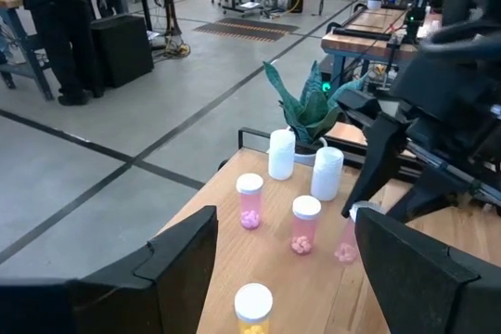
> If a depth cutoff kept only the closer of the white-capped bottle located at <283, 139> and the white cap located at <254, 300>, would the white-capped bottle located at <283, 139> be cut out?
yes
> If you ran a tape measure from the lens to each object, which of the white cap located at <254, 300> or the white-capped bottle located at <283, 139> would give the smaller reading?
the white cap
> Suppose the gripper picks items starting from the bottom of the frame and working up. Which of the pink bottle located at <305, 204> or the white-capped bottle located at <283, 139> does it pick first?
the pink bottle
